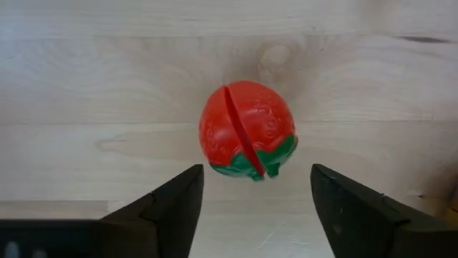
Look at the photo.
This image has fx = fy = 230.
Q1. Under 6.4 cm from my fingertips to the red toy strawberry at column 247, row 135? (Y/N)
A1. Y

